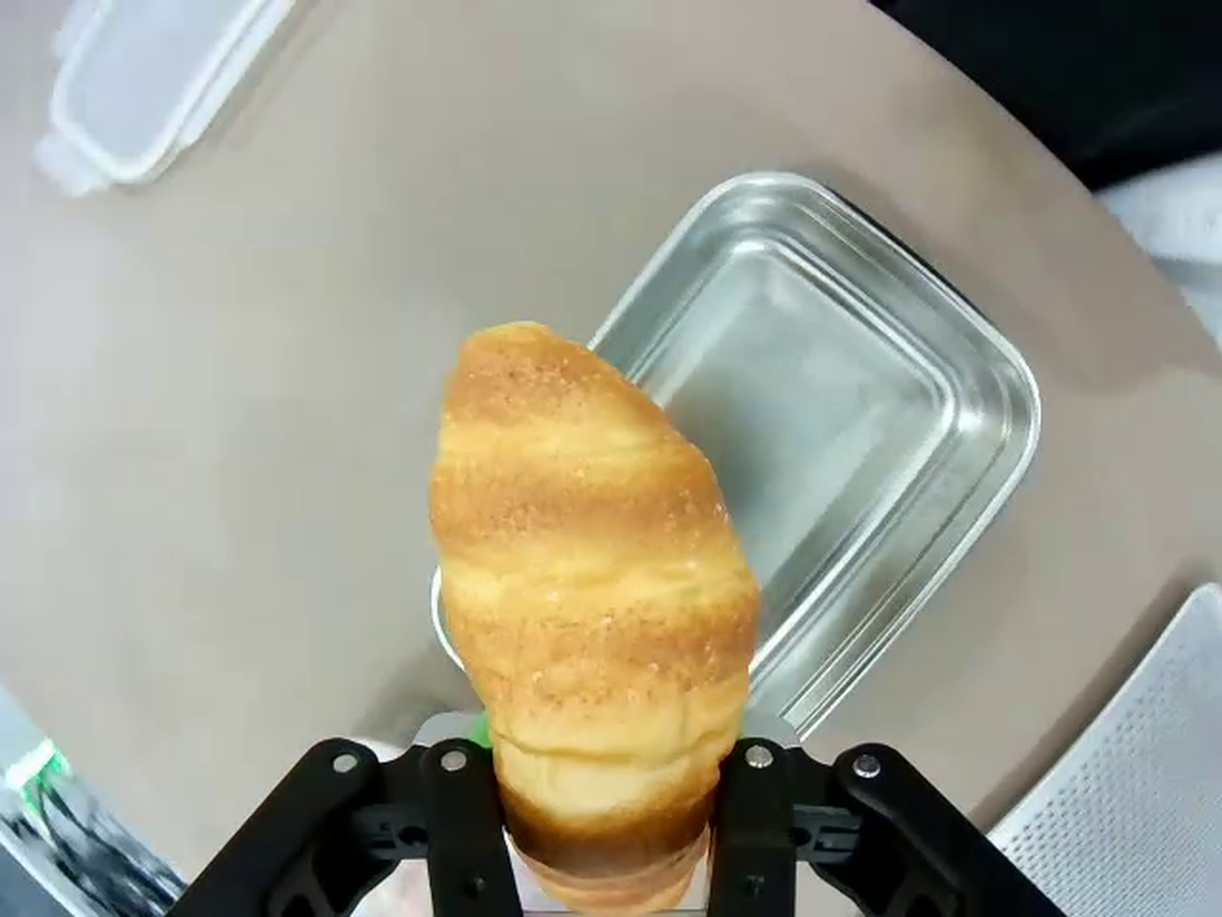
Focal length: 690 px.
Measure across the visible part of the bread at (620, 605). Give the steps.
Physical size ~ 4.6 cm
Edge pixels: (459, 654), (748, 567)
Size in pixels = sqrt((748 - 459)**2 + (654 - 567)**2) = 302 px
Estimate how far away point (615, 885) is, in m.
0.10
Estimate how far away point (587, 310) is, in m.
0.24
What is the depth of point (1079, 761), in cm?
24.8
